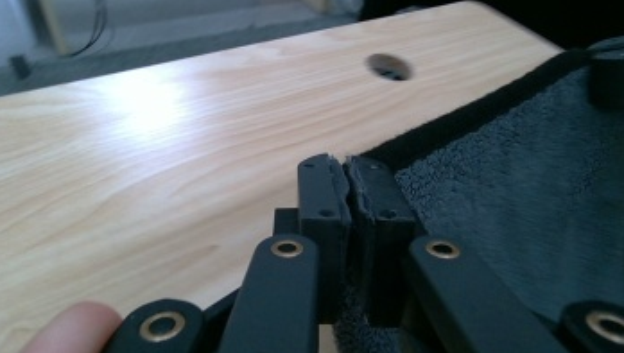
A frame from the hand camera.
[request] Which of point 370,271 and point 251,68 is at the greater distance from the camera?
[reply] Point 251,68
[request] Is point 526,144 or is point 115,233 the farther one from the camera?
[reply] Point 115,233
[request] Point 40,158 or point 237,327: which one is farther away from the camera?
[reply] Point 40,158
